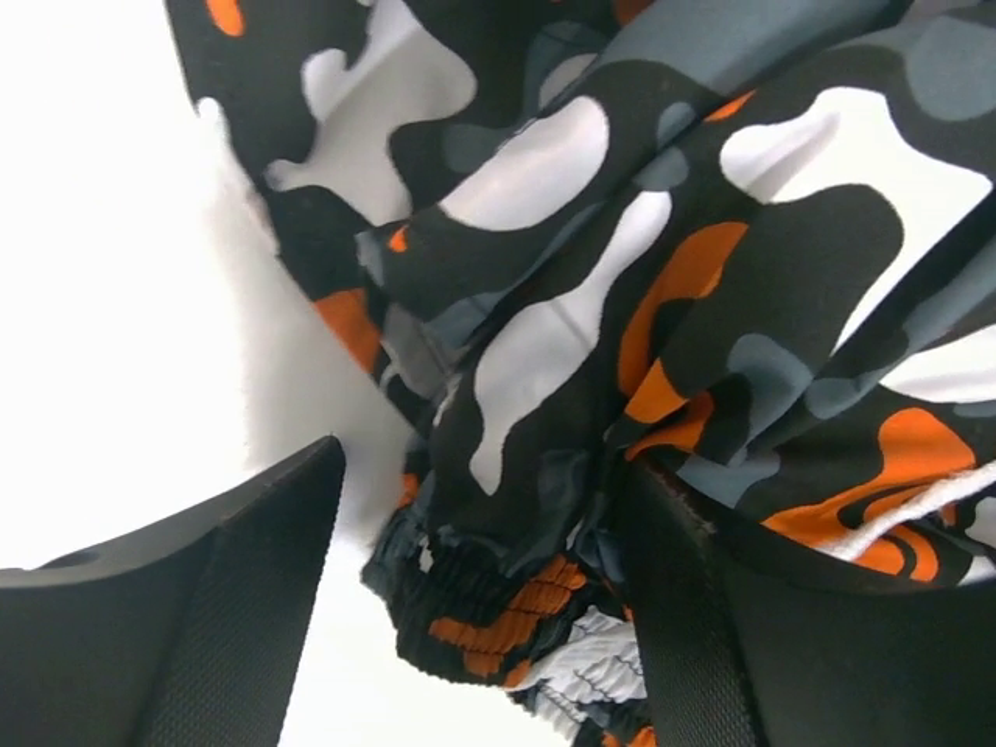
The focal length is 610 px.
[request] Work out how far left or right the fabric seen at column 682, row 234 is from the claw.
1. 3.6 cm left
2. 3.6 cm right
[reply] 2
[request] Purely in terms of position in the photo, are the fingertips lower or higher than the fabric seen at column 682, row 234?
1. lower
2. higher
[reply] 1
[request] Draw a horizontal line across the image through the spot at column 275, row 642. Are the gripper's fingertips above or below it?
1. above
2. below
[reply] 1
